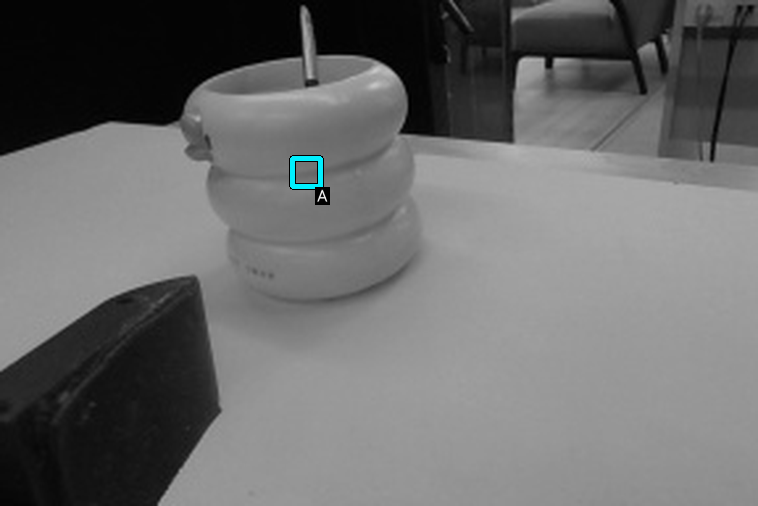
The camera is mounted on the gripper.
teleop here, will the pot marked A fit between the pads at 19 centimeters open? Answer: Yes.
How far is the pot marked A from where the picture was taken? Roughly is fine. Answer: 25 centimeters.
